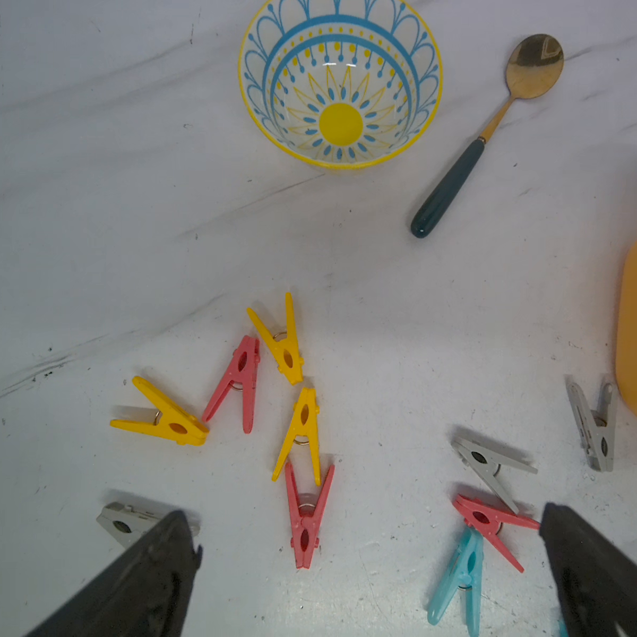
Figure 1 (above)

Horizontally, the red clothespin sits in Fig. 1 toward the right.
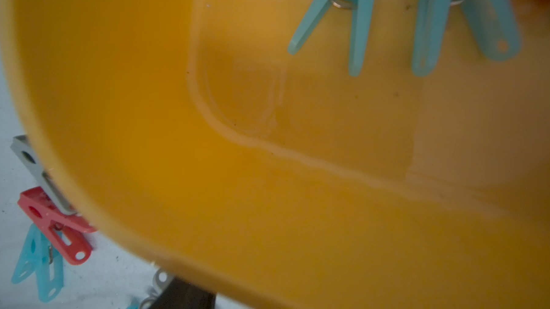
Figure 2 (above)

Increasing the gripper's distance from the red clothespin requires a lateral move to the right.
